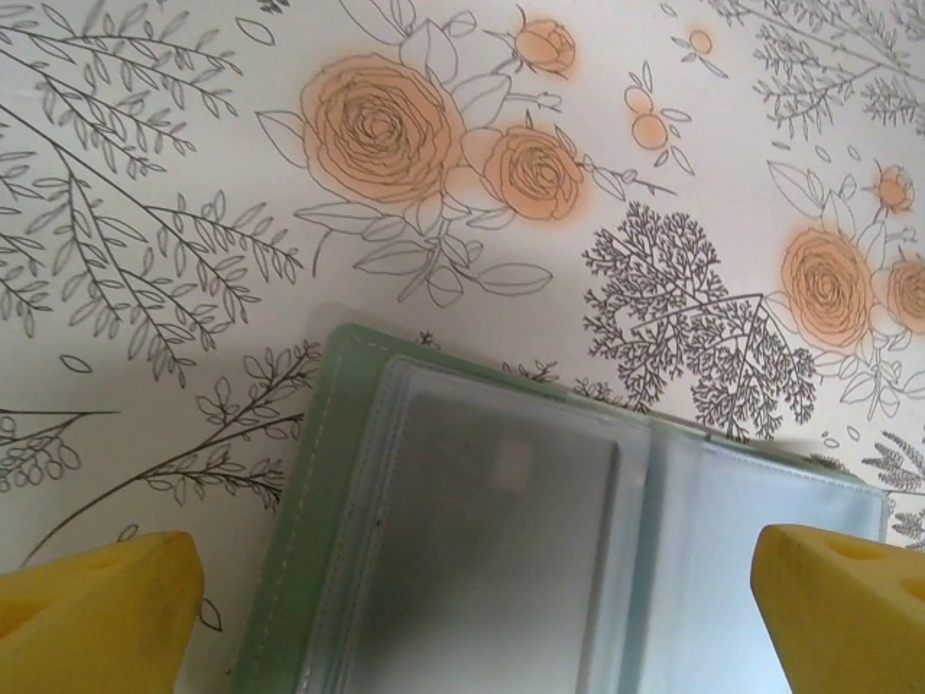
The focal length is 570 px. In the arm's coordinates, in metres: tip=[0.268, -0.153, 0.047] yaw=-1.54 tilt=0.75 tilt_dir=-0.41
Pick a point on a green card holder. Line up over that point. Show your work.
Green card holder: at (477, 550)
Spot straight below the gripper: (436, 538)
Offset right in the picture ≈ 0.009 m
Offset up in the picture ≈ -0.002 m
Picture right, in the arm's axes = (cos(yaw), sin(yaw)) = (cos(-1.54), sin(-1.54)) = (0.031, -1.000)
Picture up, in the arm's axes = (-sin(yaw), cos(yaw)) = (1.000, 0.031)
Move = offset right · picture right + offset up · picture up = 0.009 · (0.031, -1.000) + (-0.002) · (1.000, 0.031) = (-0.002, -0.009) m
Goal = tip + move = (0.268, -0.153) + (-0.002, -0.009) = (0.266, -0.162) m
Length of the move = √((-0.002)² + (-0.009)²) = 0.009 m
Lined up to begin with (within 0.02 m)? 0.009 < 0.02, so yes
